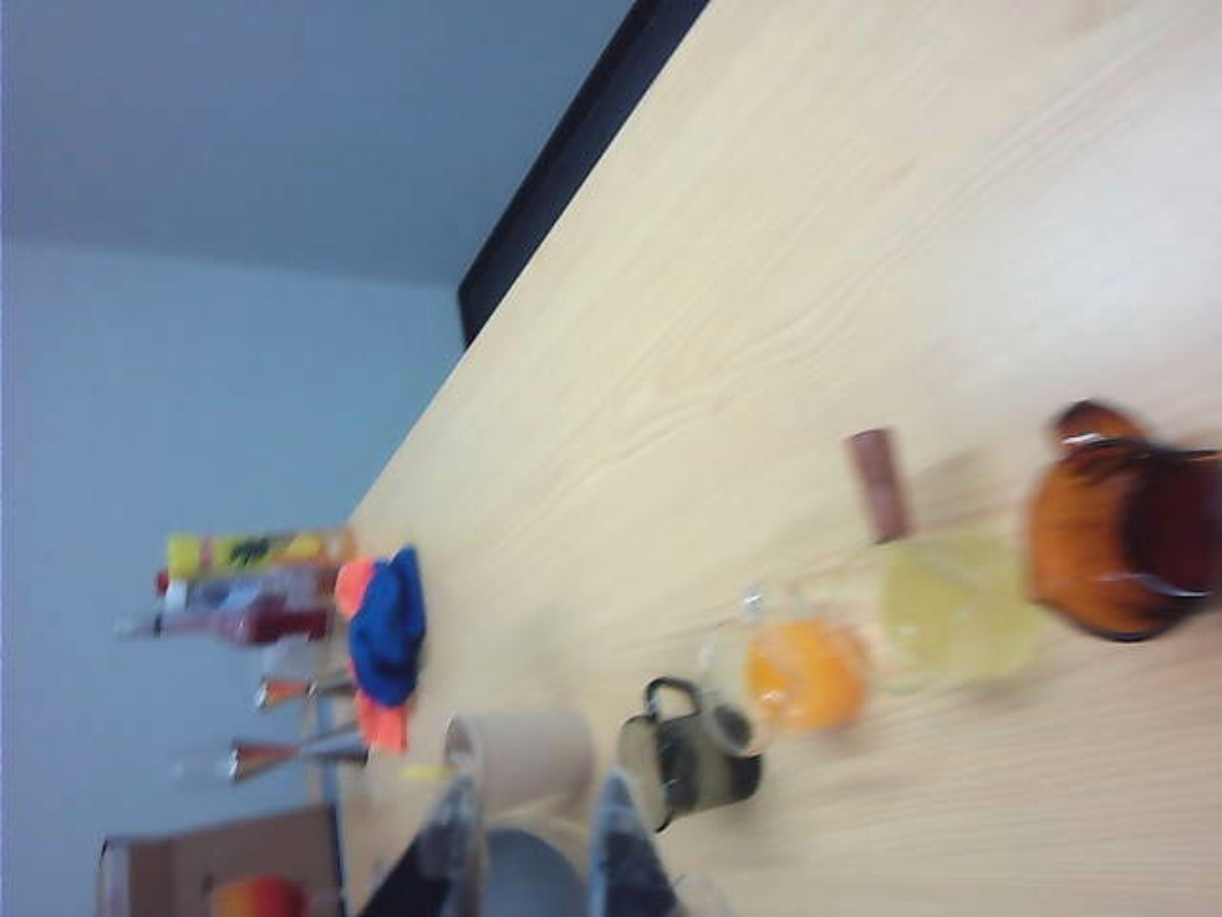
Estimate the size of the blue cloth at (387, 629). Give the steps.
Actual size ≈ 16.1 cm
Opposite edges: (387, 562), (387, 705)
Size in the image = 705 - 562 = 143 px
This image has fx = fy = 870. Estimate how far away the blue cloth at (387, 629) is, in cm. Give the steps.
Depth = focal length * actual size / size in the image = 870 * 16.1 / 143 = 98.0 cm
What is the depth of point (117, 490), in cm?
214.1
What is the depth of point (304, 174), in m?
2.306
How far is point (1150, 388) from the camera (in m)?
0.306
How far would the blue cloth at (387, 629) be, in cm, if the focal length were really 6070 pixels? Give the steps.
Depth = focal length * actual size / size in the image = 6070 * 16.1 / 143 = 683.4 cm
